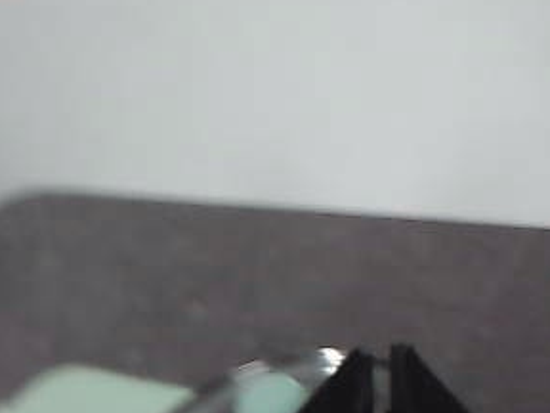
For this photo, is the spot at pixel column 254, row 230 or the spot at pixel column 312, row 373 closer to the camera? Tell me briefly.
It looks like the spot at pixel column 312, row 373 is nearer.
What's the depth to the spot at pixel column 346, row 115? Tell me briefly.
Approximately 86.7cm.
Determine whether the spot at pixel column 105, row 228 is positioned at a distance of less than 200cm from the camera. True or false?
True.
Measure how far the spot at pixel column 254, row 230 and the spot at pixel column 214, row 335 are from each other. Tell me briefly.
I get 18.6cm.
does the spot at pixel column 214, row 335 exceed 200cm in distance from the camera
True or false?
False.
In this image, which is closer: the spot at pixel column 373, row 324 or the spot at pixel column 100, row 18? Tell me briefly.
The spot at pixel column 373, row 324, by the look of it.
In the actual world, the spot at pixel column 312, row 373 is how far from the spot at pixel column 105, row 228? Tell me briefly.
I'd say 60.4cm.
